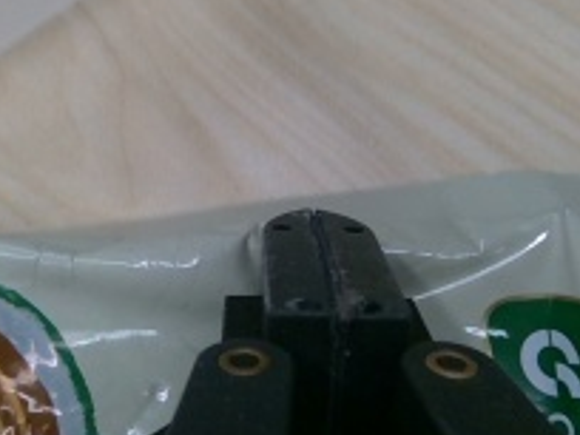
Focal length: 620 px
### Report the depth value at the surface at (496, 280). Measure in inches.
Roughly 4 inches

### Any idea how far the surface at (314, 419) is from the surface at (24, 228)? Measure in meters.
Roughly 0.07 meters

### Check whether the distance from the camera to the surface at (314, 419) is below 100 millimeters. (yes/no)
Yes

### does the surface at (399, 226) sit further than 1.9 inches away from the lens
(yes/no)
Yes

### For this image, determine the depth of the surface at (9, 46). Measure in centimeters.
Roughly 13 centimeters

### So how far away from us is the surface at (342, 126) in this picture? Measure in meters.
Roughly 0.13 meters

